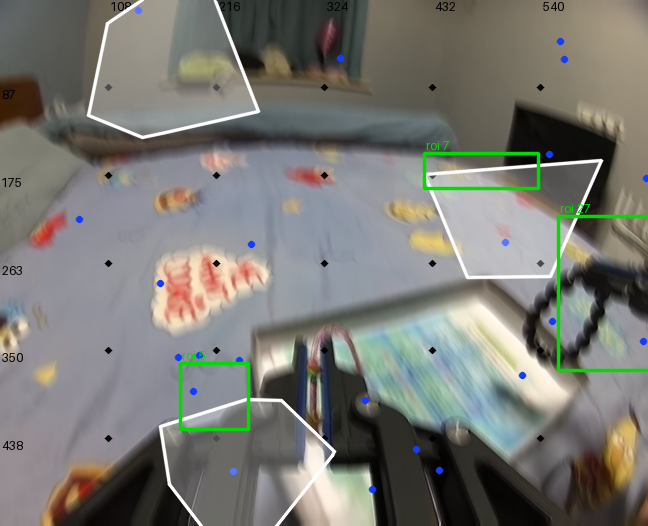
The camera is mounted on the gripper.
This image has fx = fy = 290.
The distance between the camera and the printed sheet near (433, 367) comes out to 254 millimeters.
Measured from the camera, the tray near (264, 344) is 253 millimeters away.
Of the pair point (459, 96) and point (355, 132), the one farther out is point (459, 96).
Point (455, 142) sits 1171 millimeters from the camera.
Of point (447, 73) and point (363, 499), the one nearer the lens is point (363, 499).
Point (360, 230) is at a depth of 485 millimeters.
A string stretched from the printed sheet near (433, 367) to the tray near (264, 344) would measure 163 millimeters.
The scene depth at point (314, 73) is 2158 millimeters.
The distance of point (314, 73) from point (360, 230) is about 2327 millimeters.
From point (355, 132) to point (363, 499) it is 1157 millimeters.
